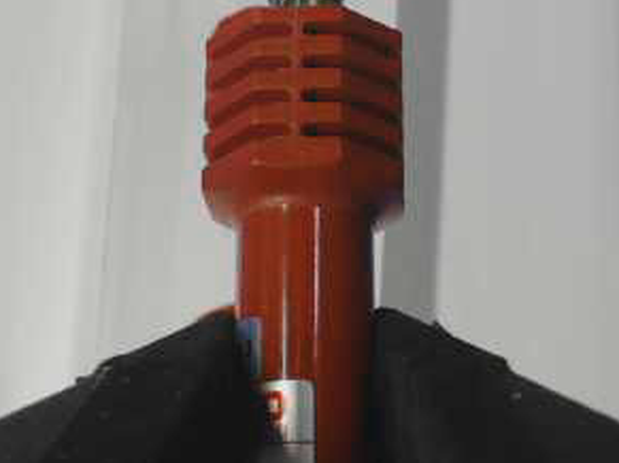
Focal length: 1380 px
Question: How much distance separates the camera from the spot at x=279, y=198 (centimetres)? A rough figure will do. Just the number.
Answer: 15

Question: How far off is the spot at x=196, y=281 from whoever took this picture (centimetres)? A rough figure will do. Just the number.
Answer: 28

Question: Give the depth of the spot at x=109, y=60 relative to the camera. Use centimetres. A rough figure will do. Just the number.
Answer: 30

Question: Measure the spot at x=196, y=281 to the spot at x=279, y=198, straight line. Use centimetres. A rough figure will do. Just the number.
Answer: 13

Question: Tell me how far into the scene the spot at x=107, y=306 sits, measured from the camera. Use centimetres. A rough figure will do. Just the number.
Answer: 28

Question: What's the z-distance of the spot at x=439, y=200 from the camera (centimetres)? A rough figure will do. Just the number.
Answer: 30

Question: Along the viewing direction, how far away is the spot at x=71, y=249 (centimetres)? A rough figure will do. Just the number.
Answer: 30

Question: Say the depth of the spot at x=537, y=18. Use centimetres. A rough figure will do. Just the number.
Answer: 31

